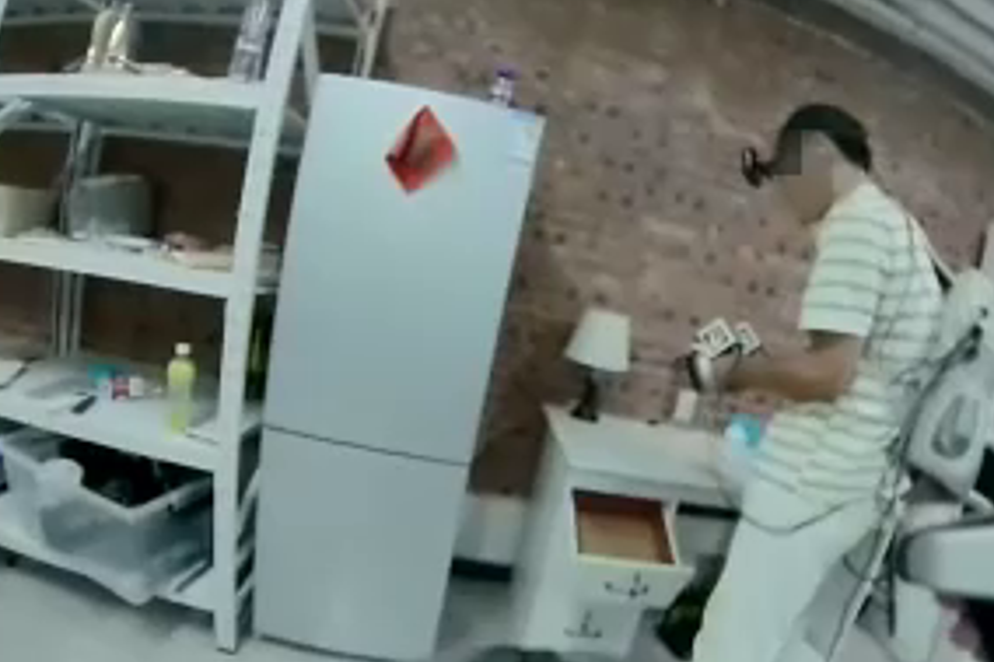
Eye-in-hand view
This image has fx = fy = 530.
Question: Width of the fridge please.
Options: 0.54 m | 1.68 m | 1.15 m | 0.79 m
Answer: 0.54 m

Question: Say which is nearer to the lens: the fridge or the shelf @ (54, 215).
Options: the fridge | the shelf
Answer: the fridge

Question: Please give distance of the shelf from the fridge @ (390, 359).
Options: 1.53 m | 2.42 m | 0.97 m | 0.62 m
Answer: 1.53 m

